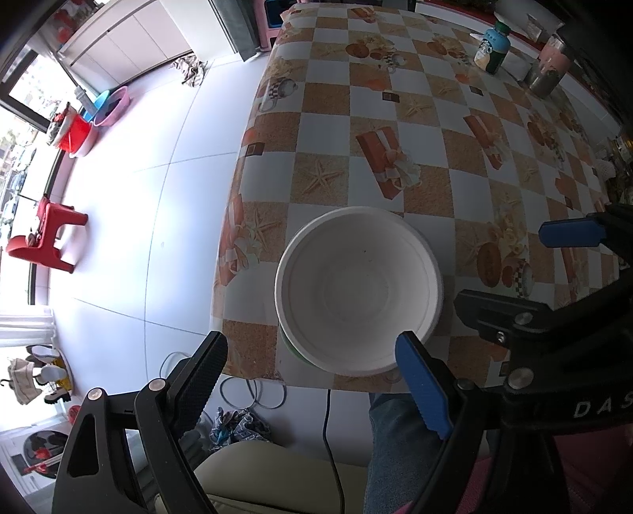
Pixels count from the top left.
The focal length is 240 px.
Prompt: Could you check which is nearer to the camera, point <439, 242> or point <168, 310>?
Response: Point <439, 242>

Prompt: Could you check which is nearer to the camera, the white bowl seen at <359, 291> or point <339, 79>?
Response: The white bowl seen at <359, 291>

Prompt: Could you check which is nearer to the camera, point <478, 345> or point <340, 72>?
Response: Point <478, 345>

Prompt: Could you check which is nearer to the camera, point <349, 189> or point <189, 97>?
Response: Point <349, 189>

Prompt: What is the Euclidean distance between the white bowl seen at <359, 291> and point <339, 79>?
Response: 303 mm

